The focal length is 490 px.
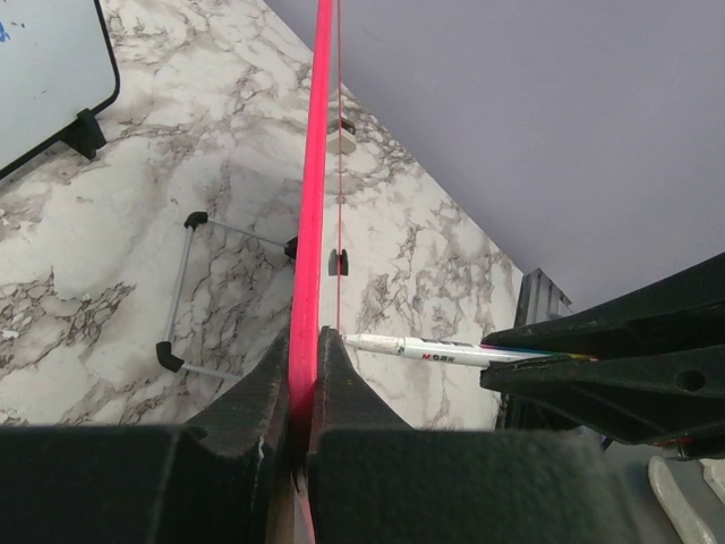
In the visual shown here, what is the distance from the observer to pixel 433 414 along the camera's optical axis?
51.4 centimetres

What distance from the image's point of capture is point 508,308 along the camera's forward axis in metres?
0.750

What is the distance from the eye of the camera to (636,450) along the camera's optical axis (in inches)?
28.81

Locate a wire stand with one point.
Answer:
(222, 289)

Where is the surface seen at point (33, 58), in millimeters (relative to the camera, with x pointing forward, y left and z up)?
(322, 227, 147)

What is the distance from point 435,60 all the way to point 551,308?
0.440 metres

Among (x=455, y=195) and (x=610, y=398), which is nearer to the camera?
(x=610, y=398)

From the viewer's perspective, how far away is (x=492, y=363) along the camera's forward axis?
0.230 meters

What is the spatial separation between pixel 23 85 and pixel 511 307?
65.9 centimetres

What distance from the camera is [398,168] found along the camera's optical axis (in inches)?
29.99

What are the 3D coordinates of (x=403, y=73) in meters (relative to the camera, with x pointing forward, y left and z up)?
(0.789, -0.065, 0.317)

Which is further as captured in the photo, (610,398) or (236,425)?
(610,398)

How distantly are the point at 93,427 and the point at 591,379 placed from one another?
0.687 ft

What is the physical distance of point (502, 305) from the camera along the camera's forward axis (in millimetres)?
745

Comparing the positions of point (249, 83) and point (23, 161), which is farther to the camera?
point (249, 83)

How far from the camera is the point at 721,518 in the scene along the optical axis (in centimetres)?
76.6

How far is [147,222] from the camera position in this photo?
40.6 centimetres

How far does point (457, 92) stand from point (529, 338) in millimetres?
636
